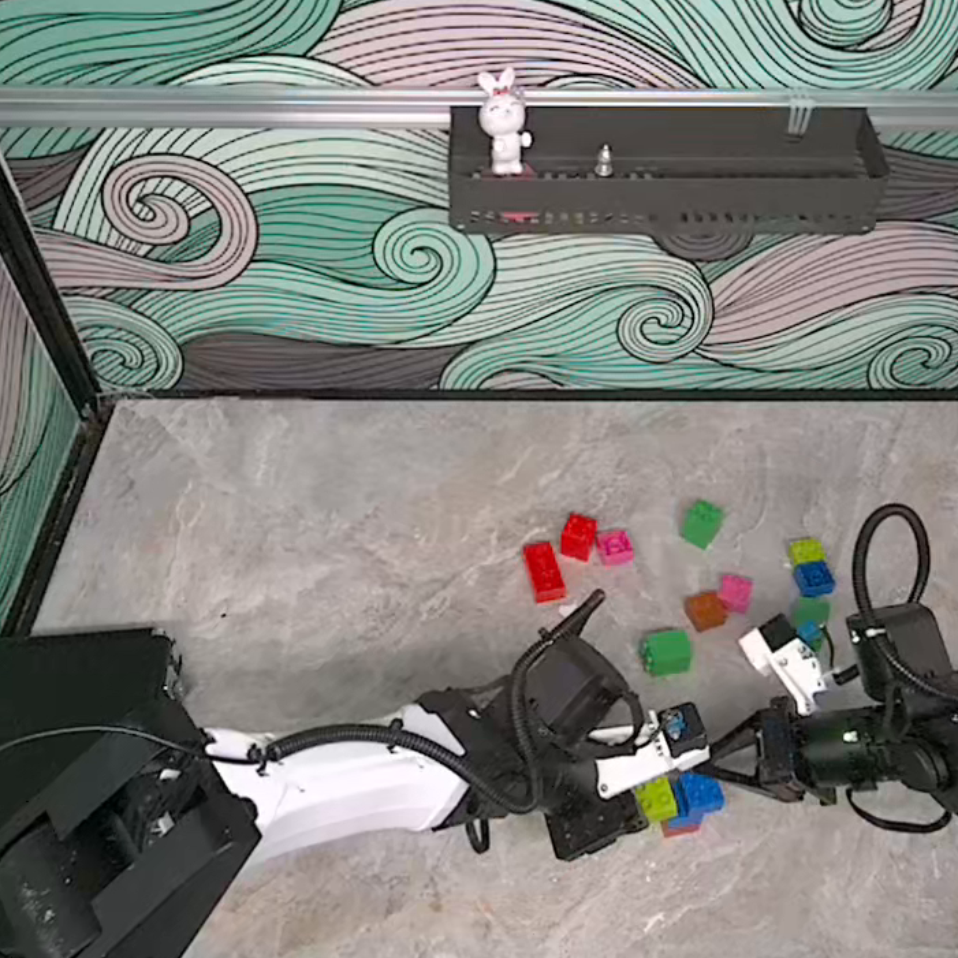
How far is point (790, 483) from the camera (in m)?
1.149
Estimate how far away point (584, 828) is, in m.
0.760
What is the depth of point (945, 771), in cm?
65.2
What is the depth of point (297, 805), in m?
0.500
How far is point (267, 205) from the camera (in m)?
1.074
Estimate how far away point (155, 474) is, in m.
1.153
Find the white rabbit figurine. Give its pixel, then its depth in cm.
(502, 108), 90.6 cm
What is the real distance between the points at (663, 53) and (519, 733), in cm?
65.5
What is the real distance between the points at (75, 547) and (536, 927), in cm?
64.1
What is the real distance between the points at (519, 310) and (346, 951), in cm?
70.4
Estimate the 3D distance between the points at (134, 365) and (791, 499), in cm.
82.1
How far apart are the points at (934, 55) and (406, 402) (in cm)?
67.8
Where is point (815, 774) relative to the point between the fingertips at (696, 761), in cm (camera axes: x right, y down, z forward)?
7.8, -1.1, -7.2
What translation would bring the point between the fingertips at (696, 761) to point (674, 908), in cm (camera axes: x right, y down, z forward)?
-1.7, 12.7, 0.9
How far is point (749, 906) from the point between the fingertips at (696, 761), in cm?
13.6
